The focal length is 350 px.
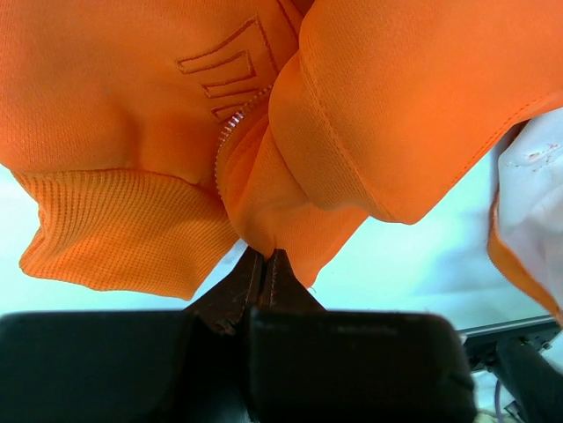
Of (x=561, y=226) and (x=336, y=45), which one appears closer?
(x=336, y=45)

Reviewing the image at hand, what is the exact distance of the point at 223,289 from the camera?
0.308 ft

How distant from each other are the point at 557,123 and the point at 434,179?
0.514 ft

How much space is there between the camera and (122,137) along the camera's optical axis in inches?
4.62

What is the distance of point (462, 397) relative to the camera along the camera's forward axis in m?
0.029

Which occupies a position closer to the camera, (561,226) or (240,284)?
(240,284)

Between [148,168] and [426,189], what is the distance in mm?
100

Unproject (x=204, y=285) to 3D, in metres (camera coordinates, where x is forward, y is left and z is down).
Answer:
(0.219, 0.049, 0.045)

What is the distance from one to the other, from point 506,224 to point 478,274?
0.257ft

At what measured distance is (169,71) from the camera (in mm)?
119

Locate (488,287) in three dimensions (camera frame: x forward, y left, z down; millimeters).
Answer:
(356, -215, 76)

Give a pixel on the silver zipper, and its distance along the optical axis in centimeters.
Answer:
[230, 131], 13.6 centimeters

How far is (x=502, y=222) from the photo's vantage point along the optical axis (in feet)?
0.897

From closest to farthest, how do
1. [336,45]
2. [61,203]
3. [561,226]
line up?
1. [336,45]
2. [61,203]
3. [561,226]

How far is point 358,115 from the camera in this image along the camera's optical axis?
0.099 m

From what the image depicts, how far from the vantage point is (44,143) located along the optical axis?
10.3 cm

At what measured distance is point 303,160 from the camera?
111 mm

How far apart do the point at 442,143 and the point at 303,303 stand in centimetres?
7.6

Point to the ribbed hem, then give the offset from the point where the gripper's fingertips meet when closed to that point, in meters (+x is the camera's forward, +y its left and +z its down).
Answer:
[114, 225], offset (-0.021, 0.056, -0.013)
